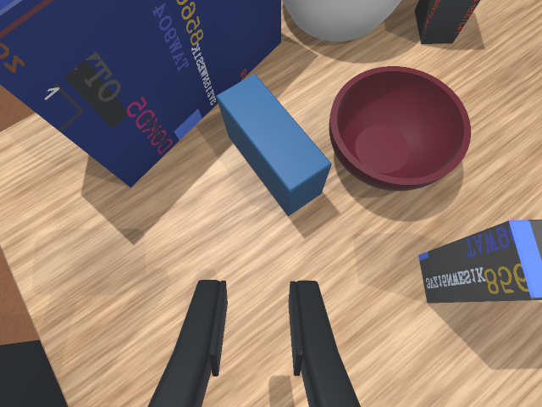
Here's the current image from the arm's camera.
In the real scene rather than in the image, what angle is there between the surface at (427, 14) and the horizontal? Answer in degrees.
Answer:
90
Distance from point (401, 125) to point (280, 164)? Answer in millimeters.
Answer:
113
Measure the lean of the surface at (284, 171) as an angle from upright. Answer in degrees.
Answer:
90
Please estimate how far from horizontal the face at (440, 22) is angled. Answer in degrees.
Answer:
90
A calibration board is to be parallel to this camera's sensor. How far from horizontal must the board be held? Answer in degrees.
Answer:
19
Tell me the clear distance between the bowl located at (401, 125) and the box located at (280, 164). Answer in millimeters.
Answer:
14
